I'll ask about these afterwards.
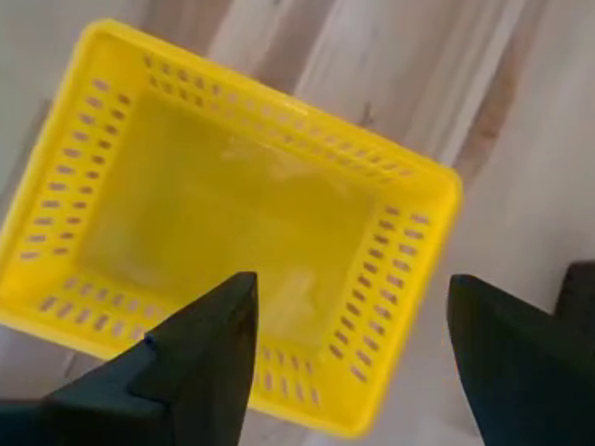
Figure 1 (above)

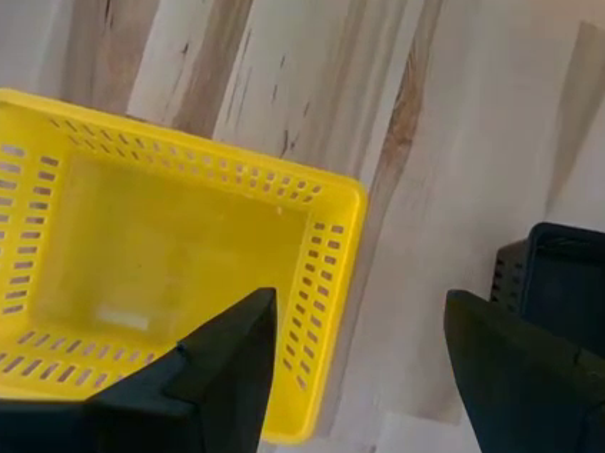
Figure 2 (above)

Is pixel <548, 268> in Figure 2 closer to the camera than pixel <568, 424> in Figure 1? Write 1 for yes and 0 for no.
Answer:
0
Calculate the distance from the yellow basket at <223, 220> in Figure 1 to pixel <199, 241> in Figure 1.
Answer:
1.5 centimeters.
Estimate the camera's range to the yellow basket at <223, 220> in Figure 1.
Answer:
24.9 centimeters.
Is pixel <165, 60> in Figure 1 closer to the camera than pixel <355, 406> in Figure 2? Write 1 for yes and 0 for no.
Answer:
1
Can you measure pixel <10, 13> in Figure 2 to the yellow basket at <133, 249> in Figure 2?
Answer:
12.8 centimeters.
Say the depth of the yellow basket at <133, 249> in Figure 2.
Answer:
23.8 centimeters.
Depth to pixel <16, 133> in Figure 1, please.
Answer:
23.7 centimeters.
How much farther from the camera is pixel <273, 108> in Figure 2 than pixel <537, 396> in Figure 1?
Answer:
17.2 centimeters.
